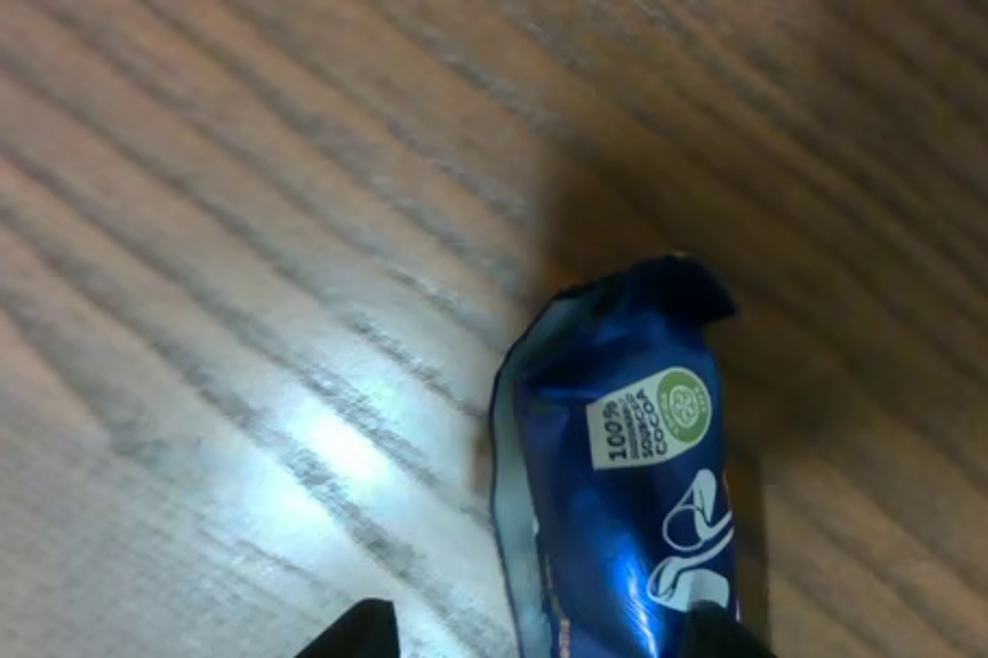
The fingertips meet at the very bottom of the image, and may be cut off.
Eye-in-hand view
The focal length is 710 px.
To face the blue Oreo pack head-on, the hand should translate 0.4 inches to the right and 0.8 inches up.
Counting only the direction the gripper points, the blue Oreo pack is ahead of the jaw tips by 0.2 inches.
